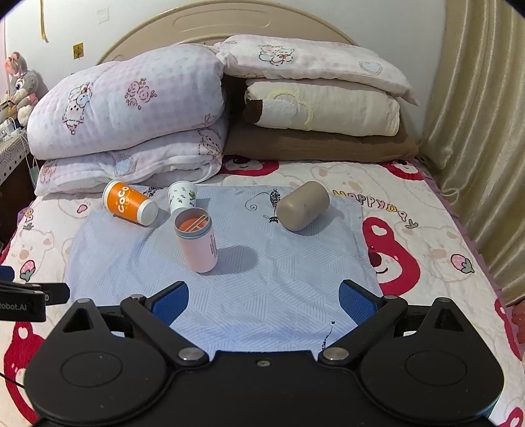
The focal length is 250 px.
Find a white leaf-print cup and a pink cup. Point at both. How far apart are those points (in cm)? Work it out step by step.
White leaf-print cup: pixel (181, 191), depth ≈ 52.2 cm
Pink cup: pixel (194, 229), depth ≈ 37.9 cm
Gap in the image plane ≈ 10.9 cm
Depth gap = 52.2 - 37.9 = 14.3 cm
Distance = sqrt(gap in the image plane^2 + depth gap^2) = sqrt(10.9^2 + 14.3^2) = 18.0 cm
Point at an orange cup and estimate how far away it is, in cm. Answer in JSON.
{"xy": [123, 200], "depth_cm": 49.4}
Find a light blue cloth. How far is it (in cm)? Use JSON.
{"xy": [270, 292], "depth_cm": 42.0}
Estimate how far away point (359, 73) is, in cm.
56.2
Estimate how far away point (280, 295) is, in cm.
41.6
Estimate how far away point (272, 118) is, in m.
0.634
